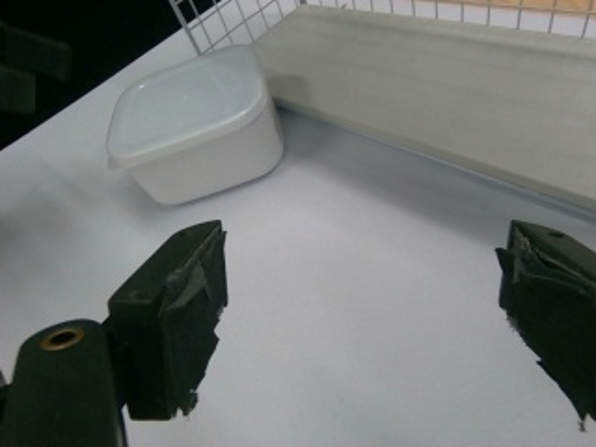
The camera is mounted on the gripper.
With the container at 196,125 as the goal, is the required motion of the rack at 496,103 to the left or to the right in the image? left
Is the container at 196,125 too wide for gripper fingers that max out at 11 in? Nope
